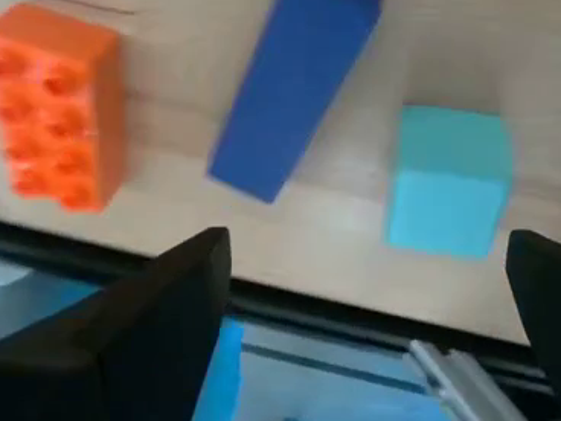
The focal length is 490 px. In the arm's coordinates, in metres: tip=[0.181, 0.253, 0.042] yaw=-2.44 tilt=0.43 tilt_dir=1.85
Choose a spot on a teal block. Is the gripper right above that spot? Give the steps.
Teal block: at (453, 173)
Where the gripper would land: (389, 151)
Offset right in the image: about 0.017 m
Offset up in the image: about 0.003 m
Image right, in the arm's axes = (cos(yaw), sin(yaw)) = (cos(-2.44), sin(-2.44)) = (-0.764, -0.645)
Image up, in the arm's axes = (-sin(yaw), cos(yaw)) = (0.645, -0.764)
Move = offset right * image right + offset up * image up = 0.017 * (-0.764, -0.645) + 0.003 * (0.645, -0.764) = (-0.011, -0.013) m
Target = tip + move = (0.181, 0.253) + (-0.011, -0.013) = (0.170, 0.240) m
Length of the move = sqrt((-0.011)^2 + (-0.013)^2) = 0.017 m
Lined up (within 0.02 m)? 0.017 < 0.02, so yes
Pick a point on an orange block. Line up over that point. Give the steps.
Orange block: at (49, 54)
Where the gripper would land: (389, 151)
Offset right in the image: about -0.090 m
Offset up in the image: about 0.020 m
Image right, in the arm's axes = (cos(yaw), sin(yaw)) = (cos(-2.44), sin(-2.44)) = (-0.764, -0.645)
Image up, in the arm's axes = (-sin(yaw), cos(yaw)) = (0.645, -0.764)
Move = offset right * image right + offset up * image up = -0.090 * (-0.764, -0.645) + 0.020 * (0.645, -0.764) = (0.082, 0.043) m
Target = tip + move = (0.181, 0.253) + (0.082, 0.043) = (0.263, 0.296) m
Length of the move = sqrt(0.082^2 + 0.043^2) = 0.093 m
Lined up already (within 0.02 m)? 0.093 >= 0.02, so no
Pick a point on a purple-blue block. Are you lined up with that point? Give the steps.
Purple-blue block: at (323, 16)
Where the gripper would land: (389, 151)
Offset right in the image: about -0.019 m
Offset up in the image: about 0.033 m
Image right, in the arm's axes = (cos(yaw), sin(yaw)) = (cos(-2.44), sin(-2.44)) = (-0.764, -0.645)
Image up, in the arm's axes = (-sin(yaw), cos(yaw)) = (0.645, -0.764)
Move = offset right * image right + offset up * image up = -0.019 * (-0.764, -0.645) + 0.033 * (0.645, -0.764) = (0.036, -0.013) m
Target = tip + move = (0.181, 0.253) + (0.036, -0.013) = (0.217, 0.240) m
Length of the move = sqrt(0.036^2 + (-0.013)^2) = 0.038 m
Lined up (within 0.02 m)? 0.038 >= 0.02, so no
